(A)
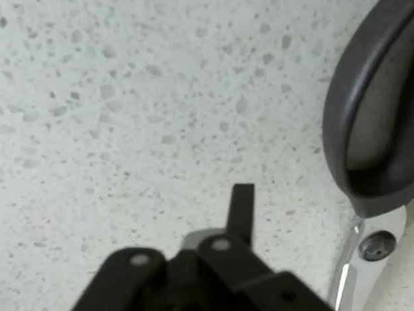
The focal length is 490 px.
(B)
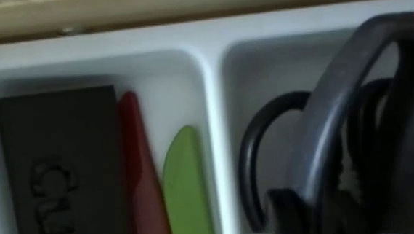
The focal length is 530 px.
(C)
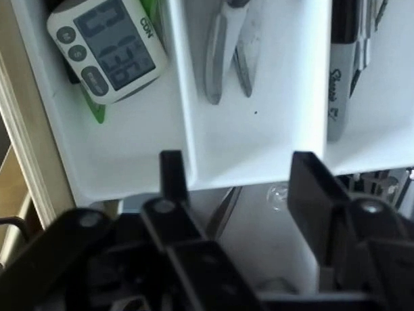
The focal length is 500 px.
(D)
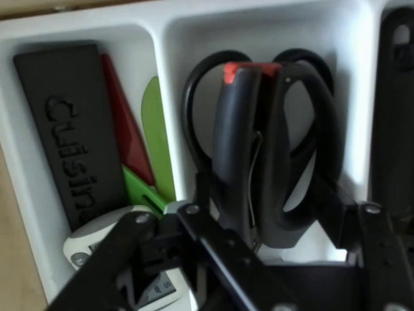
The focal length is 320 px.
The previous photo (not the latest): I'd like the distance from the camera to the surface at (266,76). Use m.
0.375

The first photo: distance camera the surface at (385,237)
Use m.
0.228

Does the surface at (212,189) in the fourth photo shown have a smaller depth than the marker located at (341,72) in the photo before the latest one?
yep

